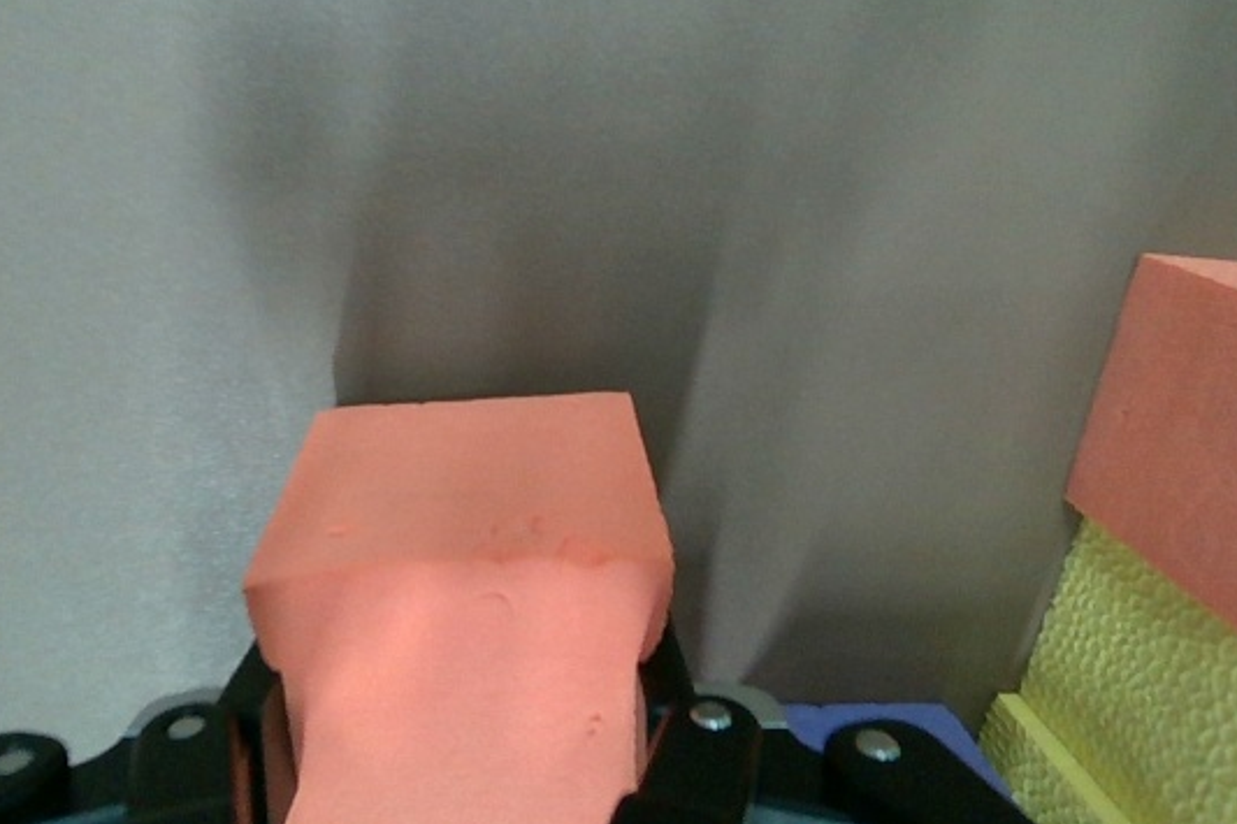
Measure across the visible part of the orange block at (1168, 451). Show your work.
Physical size ≈ 6.7 cm
Edge pixels: (1168, 256), (1168, 574)
Apparent size = 574 - 256 = 318 px
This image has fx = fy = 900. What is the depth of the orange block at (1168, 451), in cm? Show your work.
Depth = focal length · physical size / apparent size = 900 · 6.7 / 318 = 19.0 cm
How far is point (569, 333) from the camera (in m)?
0.188
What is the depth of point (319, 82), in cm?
16.6
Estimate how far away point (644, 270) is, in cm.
18.5
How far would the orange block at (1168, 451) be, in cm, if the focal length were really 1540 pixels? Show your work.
Depth = focal length · physical size / apparent size = 1540 · 6.7 / 318 = 32.4 cm
